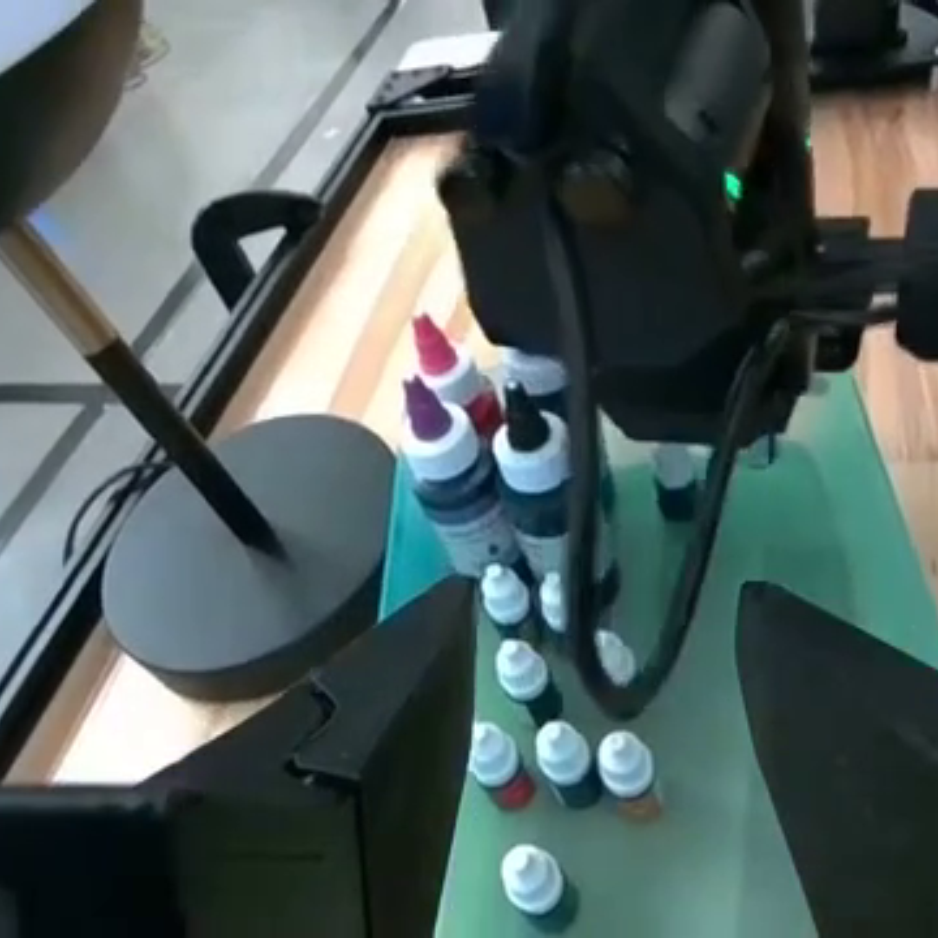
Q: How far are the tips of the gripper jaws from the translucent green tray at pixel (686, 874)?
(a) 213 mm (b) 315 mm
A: (a)
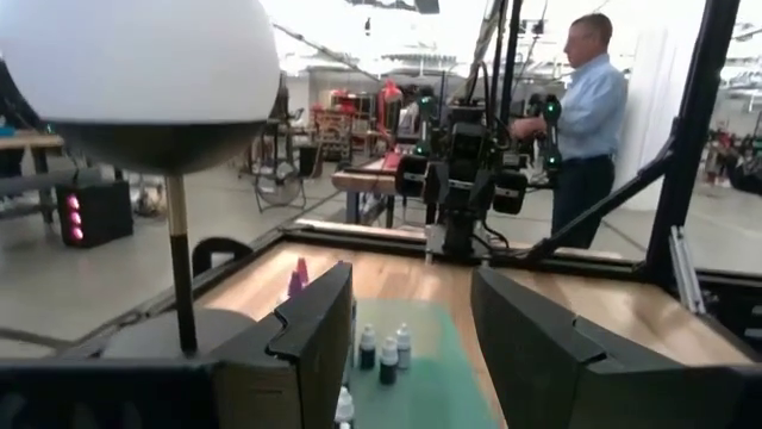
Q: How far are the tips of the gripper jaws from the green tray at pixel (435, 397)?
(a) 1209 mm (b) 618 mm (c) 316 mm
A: (c)
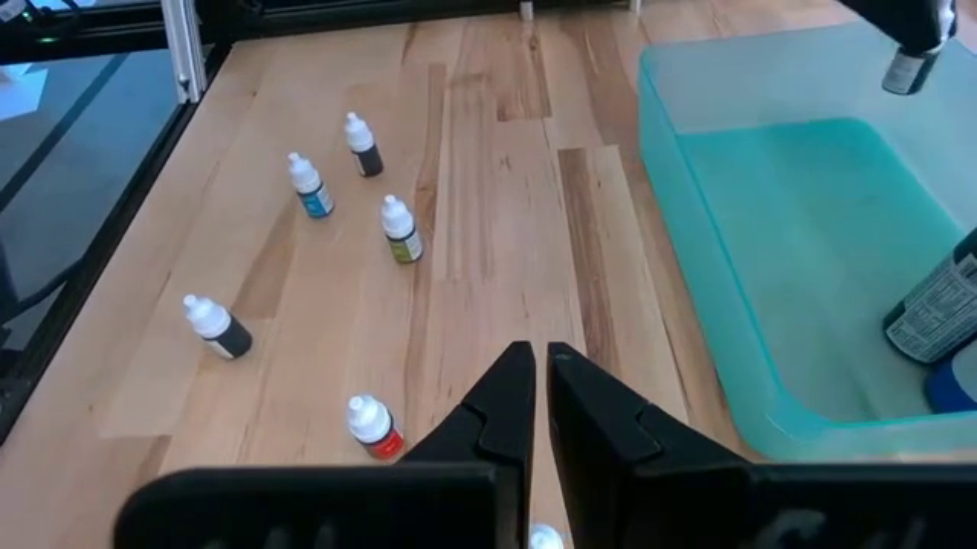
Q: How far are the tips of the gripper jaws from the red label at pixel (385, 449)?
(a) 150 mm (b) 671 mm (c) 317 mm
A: (a)
